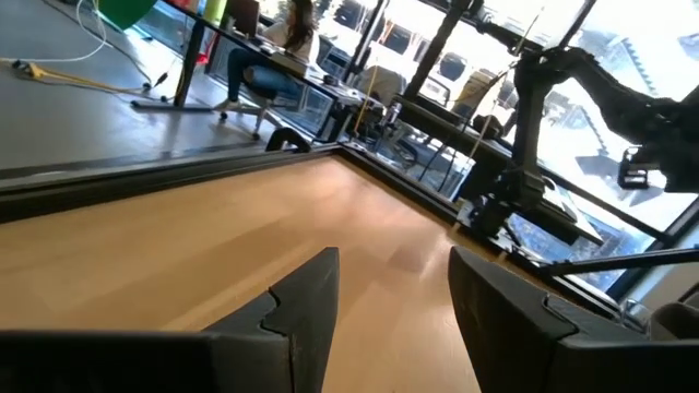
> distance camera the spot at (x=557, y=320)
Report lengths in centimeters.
around 6.2 cm
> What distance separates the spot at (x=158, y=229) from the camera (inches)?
around 13.1 in
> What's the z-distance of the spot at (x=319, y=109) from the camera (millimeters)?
around 3492 mm
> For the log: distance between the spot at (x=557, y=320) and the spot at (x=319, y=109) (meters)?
around 3.569 m
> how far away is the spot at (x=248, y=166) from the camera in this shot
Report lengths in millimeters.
around 530 mm
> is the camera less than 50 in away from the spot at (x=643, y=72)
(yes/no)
no
